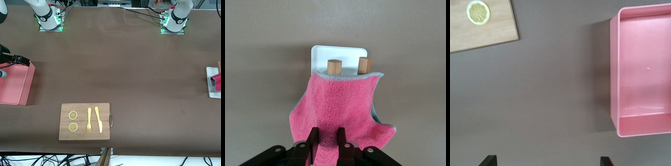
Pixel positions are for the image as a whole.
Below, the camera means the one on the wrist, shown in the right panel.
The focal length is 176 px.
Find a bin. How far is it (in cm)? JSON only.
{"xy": [651, 76], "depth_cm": 52.7}
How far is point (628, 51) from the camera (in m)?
0.503
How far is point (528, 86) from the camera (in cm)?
53.3
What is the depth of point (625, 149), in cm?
60.2
